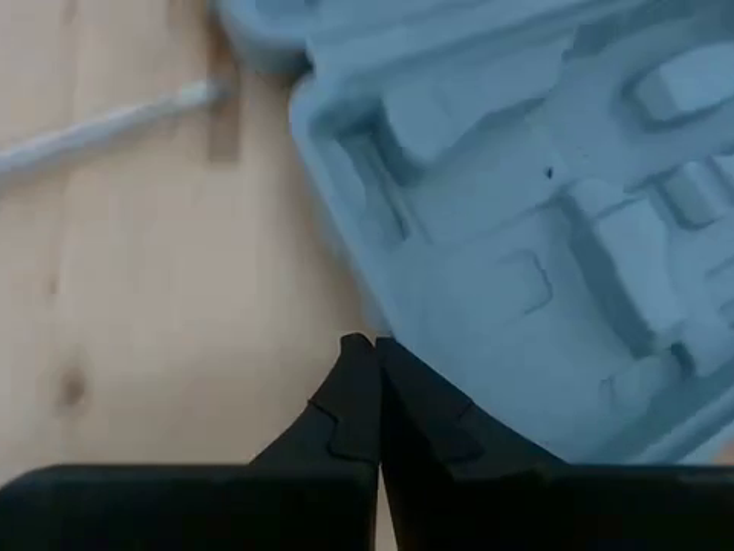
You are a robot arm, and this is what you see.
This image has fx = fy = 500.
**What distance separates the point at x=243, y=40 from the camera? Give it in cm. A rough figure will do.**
Close to 13 cm.

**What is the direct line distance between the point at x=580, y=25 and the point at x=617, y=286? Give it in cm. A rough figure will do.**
8 cm or so.

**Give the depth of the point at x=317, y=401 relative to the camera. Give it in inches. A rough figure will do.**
Looks like 3 in.

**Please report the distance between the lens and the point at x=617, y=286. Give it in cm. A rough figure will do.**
That's 13 cm.

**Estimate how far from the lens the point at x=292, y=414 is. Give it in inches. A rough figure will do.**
Close to 5 in.

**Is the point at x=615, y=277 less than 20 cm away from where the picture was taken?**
yes

